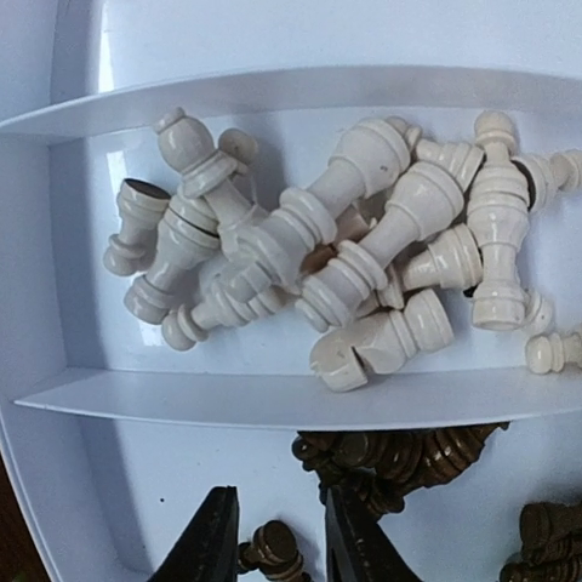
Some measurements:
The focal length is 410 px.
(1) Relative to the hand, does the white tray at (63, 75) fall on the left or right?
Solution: Left
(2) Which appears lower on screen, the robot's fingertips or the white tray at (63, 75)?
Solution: The robot's fingertips
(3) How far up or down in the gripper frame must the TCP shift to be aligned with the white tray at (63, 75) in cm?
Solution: Up: 10.7 centimeters
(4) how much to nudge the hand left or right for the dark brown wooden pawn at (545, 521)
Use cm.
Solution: Right: 9.1 centimeters
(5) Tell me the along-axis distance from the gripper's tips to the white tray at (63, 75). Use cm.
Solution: Approx. 7.2 centimeters
